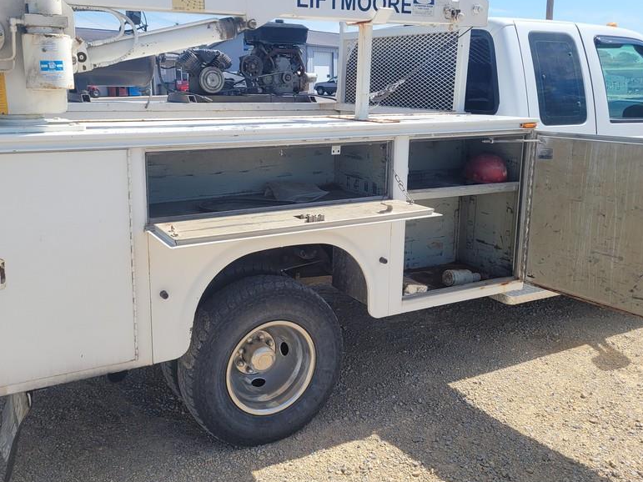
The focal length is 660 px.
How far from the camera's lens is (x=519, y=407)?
392 centimetres

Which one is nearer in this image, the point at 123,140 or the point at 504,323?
the point at 123,140

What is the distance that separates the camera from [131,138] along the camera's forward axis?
9.23 feet

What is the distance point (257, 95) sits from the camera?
8704 mm

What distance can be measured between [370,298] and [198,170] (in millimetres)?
1321

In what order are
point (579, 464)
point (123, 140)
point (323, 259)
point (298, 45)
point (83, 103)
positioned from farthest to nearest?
point (298, 45), point (83, 103), point (323, 259), point (579, 464), point (123, 140)

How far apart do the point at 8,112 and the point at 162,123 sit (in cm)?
82

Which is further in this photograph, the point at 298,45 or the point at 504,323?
the point at 298,45

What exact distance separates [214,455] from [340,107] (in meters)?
3.02

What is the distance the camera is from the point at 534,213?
13.9 ft

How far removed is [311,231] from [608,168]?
1.83 m

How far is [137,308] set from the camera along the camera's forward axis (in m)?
2.96

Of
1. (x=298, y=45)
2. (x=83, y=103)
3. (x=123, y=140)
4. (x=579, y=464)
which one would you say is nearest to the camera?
(x=123, y=140)

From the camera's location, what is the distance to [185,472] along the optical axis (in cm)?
321

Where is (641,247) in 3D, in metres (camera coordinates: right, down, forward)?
(1.75, 0.03, 3.65)

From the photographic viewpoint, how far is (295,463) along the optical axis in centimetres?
332

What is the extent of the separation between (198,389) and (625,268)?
7.97 feet

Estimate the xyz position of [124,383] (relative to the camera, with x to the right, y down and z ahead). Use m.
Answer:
(-1.23, 0.89, 4.11)

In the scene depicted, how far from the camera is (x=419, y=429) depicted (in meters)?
3.65

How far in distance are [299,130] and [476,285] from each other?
1.66m

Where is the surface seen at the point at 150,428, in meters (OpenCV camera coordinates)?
(-0.94, 1.02, 3.61)

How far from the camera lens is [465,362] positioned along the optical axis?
14.8ft
